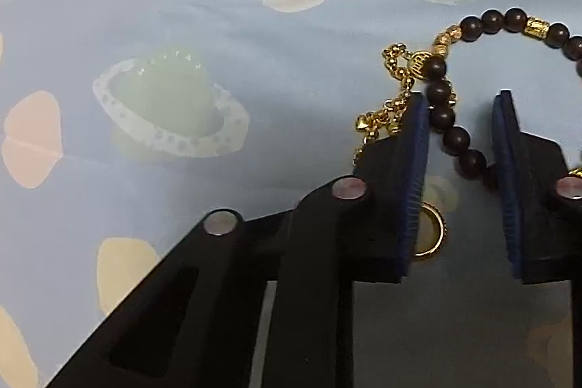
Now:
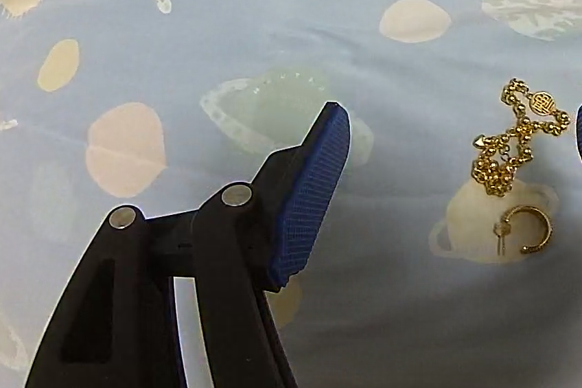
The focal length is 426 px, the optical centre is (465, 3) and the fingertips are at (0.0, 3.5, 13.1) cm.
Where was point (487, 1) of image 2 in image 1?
out of view
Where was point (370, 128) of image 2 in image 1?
[246, 110]
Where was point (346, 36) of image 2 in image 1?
[228, 8]
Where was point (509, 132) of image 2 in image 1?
[388, 106]
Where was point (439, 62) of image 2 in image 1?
[317, 31]
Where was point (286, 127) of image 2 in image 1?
[165, 109]
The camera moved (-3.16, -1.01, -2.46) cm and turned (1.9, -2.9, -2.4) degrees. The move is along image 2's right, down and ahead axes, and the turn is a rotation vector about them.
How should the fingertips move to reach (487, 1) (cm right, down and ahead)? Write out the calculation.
In image 1: out of view, so can't triangulate
Depth ≈ 18.4 cm
Right of the camera = (x - centre x) * depth / focal length = (487 - 465) * 18.4 / 426 = 1.0 cm
Down from the camera = (y - centre y) * depth / focal length = (1 - 3) * 18.4 / 426 = -0.1 cm
Offset = (right, down, depth) - fingertips = (1.0, -0.1, 18.4) - (0.0, 3.5, 13.1) = (1.0, -3.6, 5.3) cm
Is that point where the fingertips would close? no
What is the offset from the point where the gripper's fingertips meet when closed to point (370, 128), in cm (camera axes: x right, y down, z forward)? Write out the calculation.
In image 1: (246, 110)
Lens distortion: too large to triangulate
Depth ≈ 14.7 cm
Right of the camera ≈ -3.4 cm
Down from the camera ≈ 4.5 cm
Offset = (right, down, depth) - fingertips = (-3.4, 4.5, 14.7) - (0.0, 3.5, 13.1) = (-3.4, 1.0, 1.6) cm
Is that point where the fingertips would close? maybe
